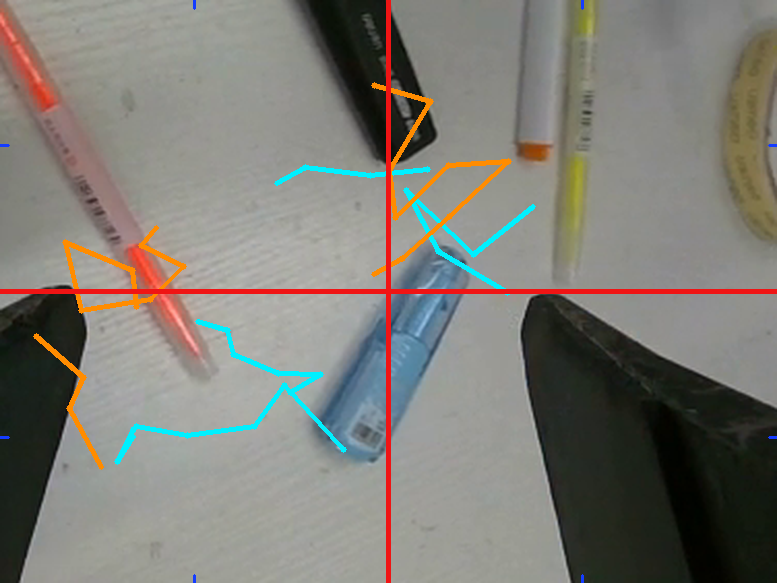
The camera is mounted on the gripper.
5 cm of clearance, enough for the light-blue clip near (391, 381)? yes
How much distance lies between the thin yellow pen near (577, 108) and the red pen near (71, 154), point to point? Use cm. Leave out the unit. 19.9
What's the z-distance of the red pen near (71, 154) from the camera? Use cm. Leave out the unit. 24.5
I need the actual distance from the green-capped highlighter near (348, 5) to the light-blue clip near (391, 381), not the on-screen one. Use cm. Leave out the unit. 13.4
